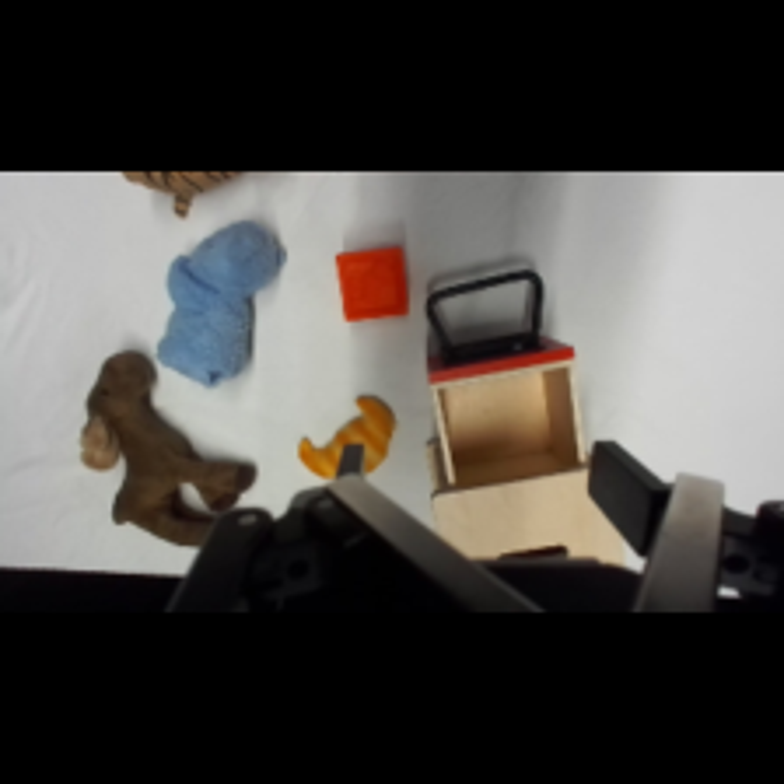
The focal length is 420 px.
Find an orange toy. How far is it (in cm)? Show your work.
Pixel: (372, 285)
Opposite edges: (369, 254), (376, 317)
Size in the image = √((376 − 369)² + (317 − 254)²) = 63 px
Real size ≈ 5.3 cm
Depth = focal length × real size ÷ size in the image = 420 × 5.3 ÷ 63 = 35.3 cm
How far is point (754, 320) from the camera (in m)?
0.412
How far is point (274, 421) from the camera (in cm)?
46.4
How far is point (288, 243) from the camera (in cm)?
40.3
